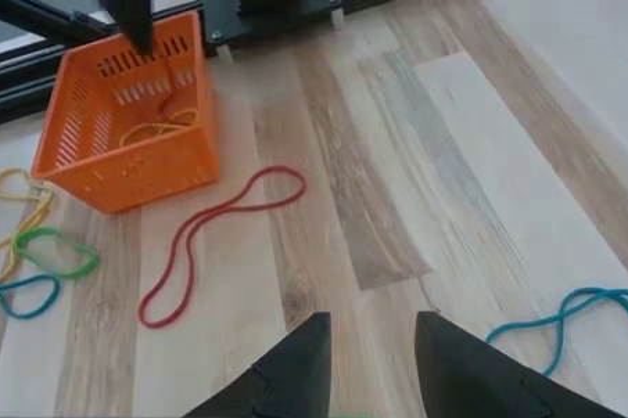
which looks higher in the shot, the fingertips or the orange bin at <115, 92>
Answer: The orange bin at <115, 92> is higher in the shot.
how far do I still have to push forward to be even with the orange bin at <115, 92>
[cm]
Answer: 30.7 cm in the pointing direction.
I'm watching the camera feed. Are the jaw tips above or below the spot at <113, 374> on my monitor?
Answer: The jaw tips appear above the spot at <113, 374> in the photo.
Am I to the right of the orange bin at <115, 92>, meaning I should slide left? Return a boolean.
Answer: true
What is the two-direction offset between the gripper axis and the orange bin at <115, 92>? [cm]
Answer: The gripper should go 19.5 cm left and 5.0 cm up.
